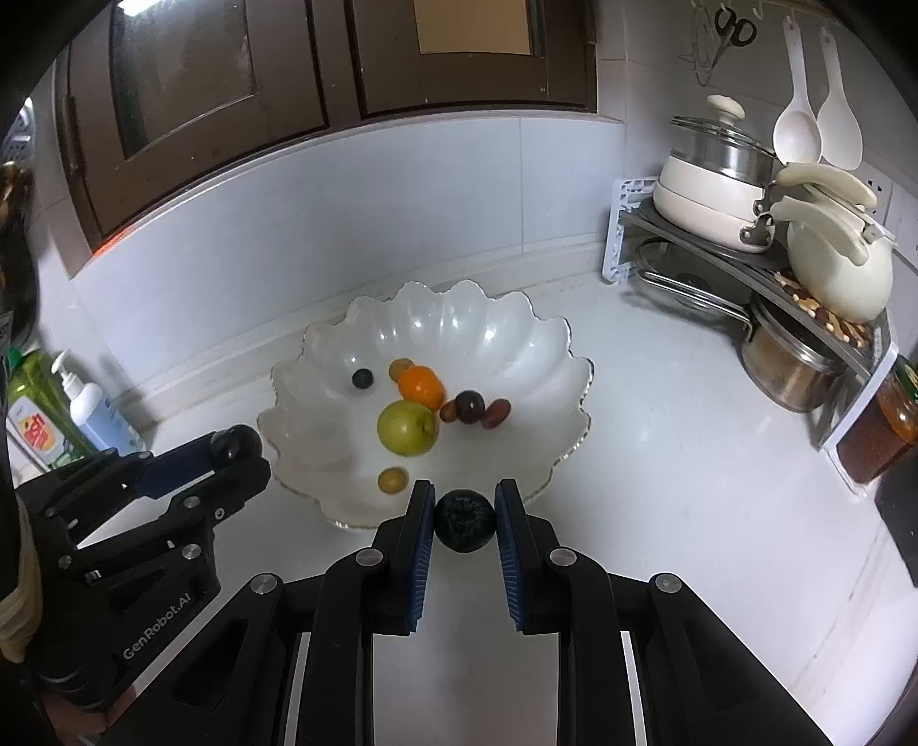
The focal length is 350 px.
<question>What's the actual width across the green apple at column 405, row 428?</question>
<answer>50 millimeters</answer>
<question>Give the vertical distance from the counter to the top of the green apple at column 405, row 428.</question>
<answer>55 millimeters</answer>
